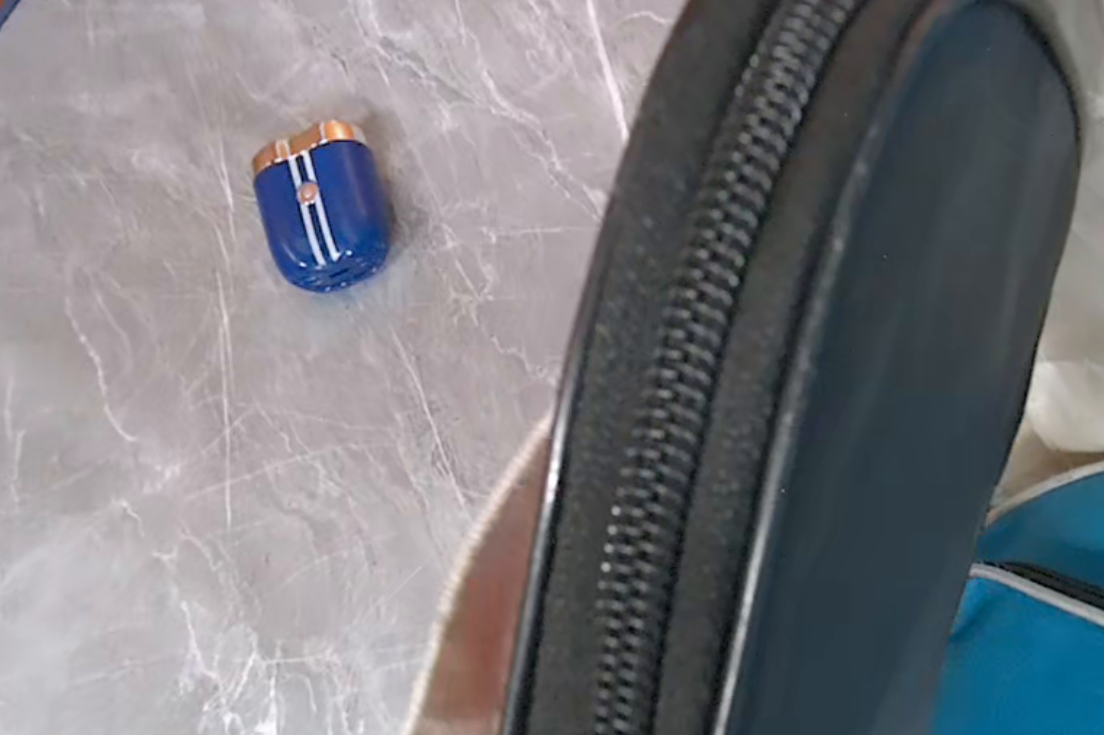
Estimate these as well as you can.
Q1. If this photo were rotated 90 degrees clockwise, would the blue case located at x=319, y=183 end up nearer the bottom or top?
A1. top

Q2. Compared with the right side of the image, does the left side show less or more of the blue case located at x=319, y=183?
A2. more

